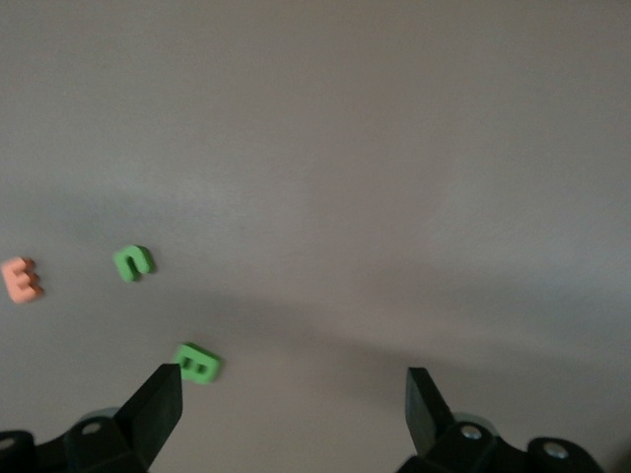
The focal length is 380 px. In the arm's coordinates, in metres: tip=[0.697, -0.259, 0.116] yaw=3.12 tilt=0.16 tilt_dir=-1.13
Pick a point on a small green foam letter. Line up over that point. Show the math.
Small green foam letter: pixel (134, 260)
Where the gripper would land: (317, 334)
Gap right in the picture ≈ -0.139 m
Gap up in the picture ≈ 0.057 m
Picture right, in the arm's axes = (cos(yaw), sin(yaw)) = (cos(3.12), sin(3.12)) = (-1.000, 0.022)
Picture up, in the arm's axes = (-sin(yaw), cos(yaw)) = (-0.022, -1.000)
Move = gap right * picture right + gap up * picture up = -0.139 * (-1.000, 0.022) + 0.057 * (-0.022, -1.000) = (0.138, -0.060) m
Target = tip + move = (0.697, -0.259) + (0.138, -0.060) = (0.835, -0.319) m
Length of the move = sqrt(0.138^2 + (-0.060)^2) = 0.150 m
Lined up already (within 0.02 m)? 0.150 >= 0.02, so no
